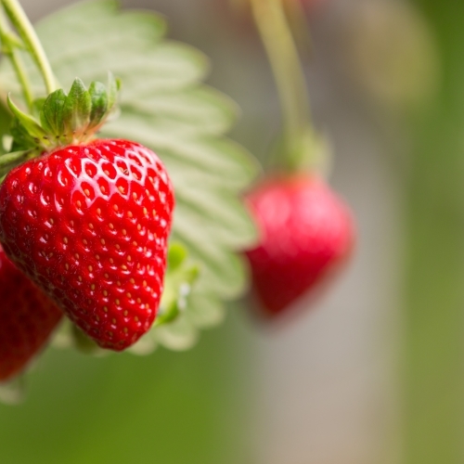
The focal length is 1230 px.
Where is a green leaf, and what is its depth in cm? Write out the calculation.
Position in the image: (166, 132)
Edge pixels: (94, 1), (241, 290)
Size in the image = √((241 − 94)² + (290 − 1)²) = 324 px
Physical size ≈ 6.6 cm
Distance = focal length × physical size ÷ size in the image = 1230 × 6.6 ÷ 324 = 25.1 cm
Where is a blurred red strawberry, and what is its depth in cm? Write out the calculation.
Position in the image: (296, 238)
Edge pixels: (276, 316), (313, 175)
Size in the image = √((313 − 276)² + (316 − 175)²) = 146 px
Physical size ≈ 3.8 cm
Distance = focal length × physical size ÷ size in the image = 1230 × 3.8 ÷ 146 = 32.0 cm
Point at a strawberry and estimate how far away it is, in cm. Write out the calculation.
Position in the image: (84, 213)
Edge pixels: (47, 96), (127, 345)
Size in the image = √((127 − 47)² + (345 − 96)²) = 262 px
Physical size ≈ 4.2 cm
Distance = focal length × physical size ÷ size in the image = 1230 × 4.2 ÷ 262 = 19.7 cm
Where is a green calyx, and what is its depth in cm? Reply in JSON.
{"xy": [56, 122], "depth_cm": 19.6}
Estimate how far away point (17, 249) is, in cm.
19.8
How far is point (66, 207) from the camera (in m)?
0.196
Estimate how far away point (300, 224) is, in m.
0.315
